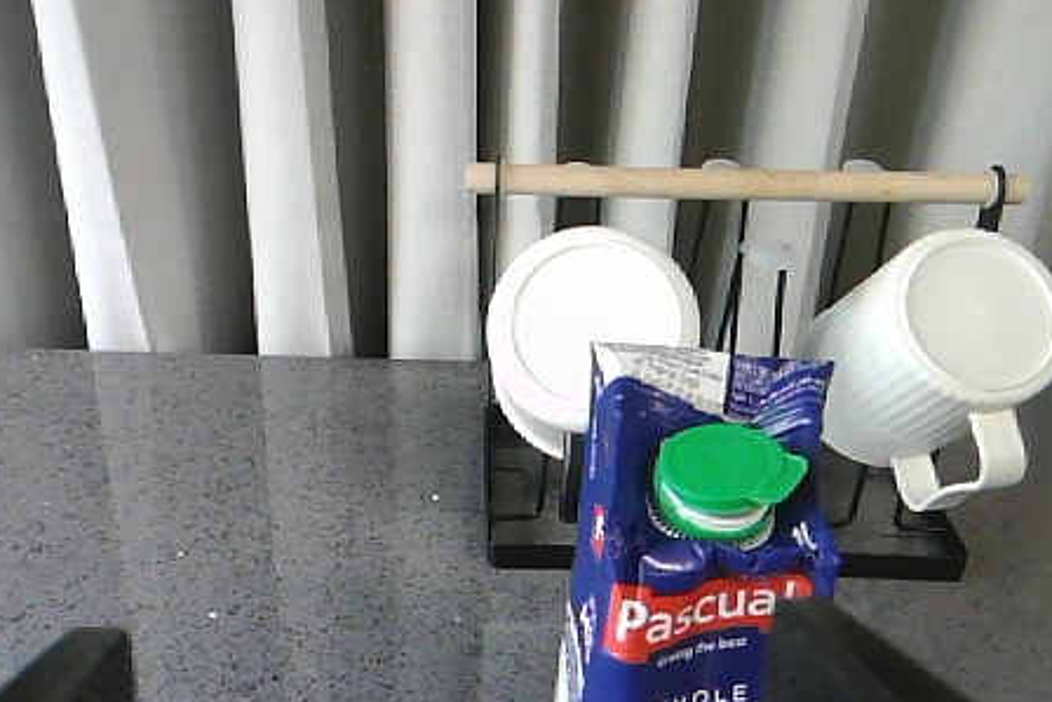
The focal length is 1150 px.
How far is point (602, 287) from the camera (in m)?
0.465
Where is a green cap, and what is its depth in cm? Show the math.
Position in the image: (719, 475)
Endpoints: (684, 532), (756, 427)
Apparent size = √((756 - 684)² + (532 - 427)²) = 127 px
Actual size ≈ 3.2 cm
Depth = focal length × actual size / apparent size = 1150 × 3.2 / 127 = 29.0 cm
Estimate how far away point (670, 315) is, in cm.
46.1
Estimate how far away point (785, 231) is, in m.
0.609
